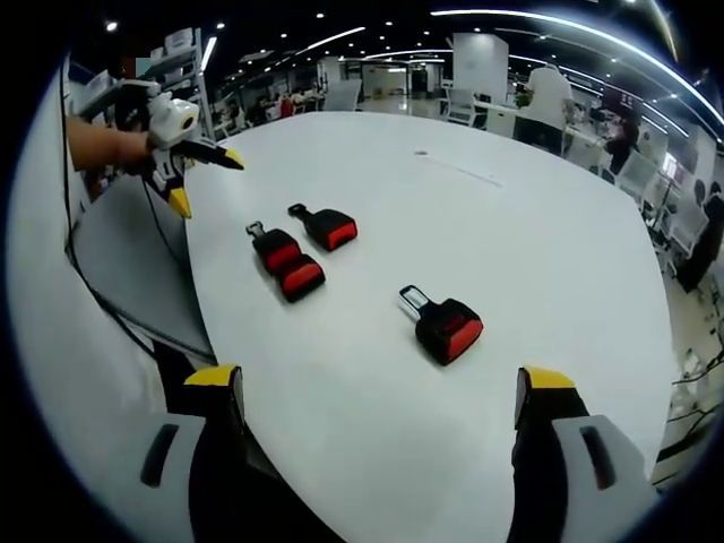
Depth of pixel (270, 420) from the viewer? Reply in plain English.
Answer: The camera sees pixel (270, 420) at a depth of 6.6 in.
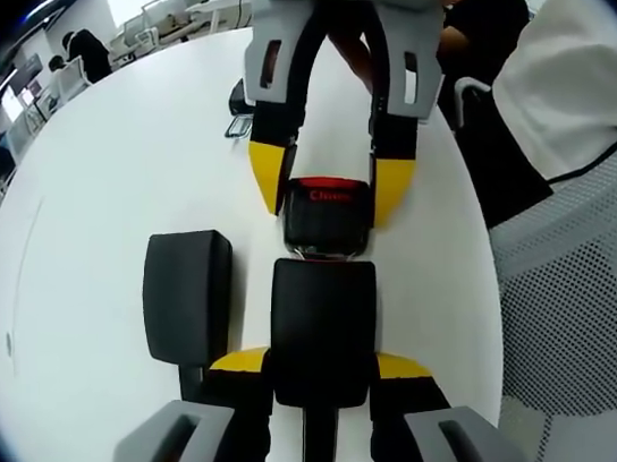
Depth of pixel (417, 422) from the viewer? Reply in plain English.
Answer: The camera sees pixel (417, 422) at a depth of 1.8 in.
